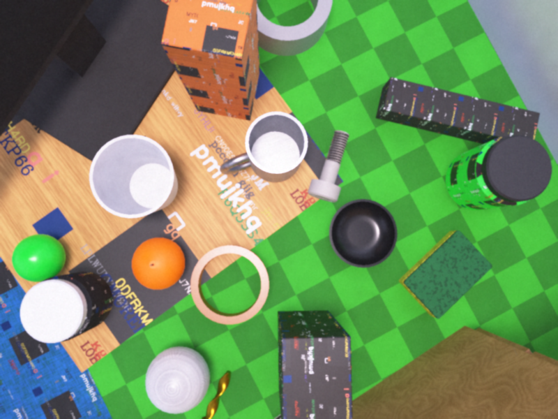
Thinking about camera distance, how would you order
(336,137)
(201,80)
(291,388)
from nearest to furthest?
(291,388), (201,80), (336,137)

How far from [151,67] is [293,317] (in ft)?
1.166

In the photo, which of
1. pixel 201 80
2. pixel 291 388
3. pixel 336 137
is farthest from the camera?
pixel 336 137

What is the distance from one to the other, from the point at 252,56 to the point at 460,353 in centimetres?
39.9

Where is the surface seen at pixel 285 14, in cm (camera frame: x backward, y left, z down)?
(-62.0, -0.9, -25.5)

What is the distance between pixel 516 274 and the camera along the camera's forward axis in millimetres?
606

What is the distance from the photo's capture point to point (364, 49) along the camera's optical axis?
619mm

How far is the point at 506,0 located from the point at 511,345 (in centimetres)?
43.7

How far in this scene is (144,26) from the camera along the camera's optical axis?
0.601m

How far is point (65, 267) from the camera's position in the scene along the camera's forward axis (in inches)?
23.23

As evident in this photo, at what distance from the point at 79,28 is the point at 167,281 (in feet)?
0.990

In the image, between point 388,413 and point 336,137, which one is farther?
point 336,137

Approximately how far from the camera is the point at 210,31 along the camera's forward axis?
0.398 m

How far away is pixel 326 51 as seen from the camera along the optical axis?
2.027 feet

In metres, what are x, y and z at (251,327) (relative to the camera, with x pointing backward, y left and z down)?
(-0.593, 0.035, 0.148)

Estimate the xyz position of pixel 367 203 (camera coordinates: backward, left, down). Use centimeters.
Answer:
(-59.0, -11.1, -0.7)

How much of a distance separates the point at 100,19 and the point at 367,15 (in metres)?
0.343

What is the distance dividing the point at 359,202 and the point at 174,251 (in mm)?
231

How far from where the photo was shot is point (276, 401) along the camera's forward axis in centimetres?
58.9

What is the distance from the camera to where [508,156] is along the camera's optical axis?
0.499 m

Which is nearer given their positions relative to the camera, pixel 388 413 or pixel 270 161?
pixel 388 413

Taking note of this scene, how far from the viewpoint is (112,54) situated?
598mm

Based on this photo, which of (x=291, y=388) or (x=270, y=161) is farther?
(x=270, y=161)
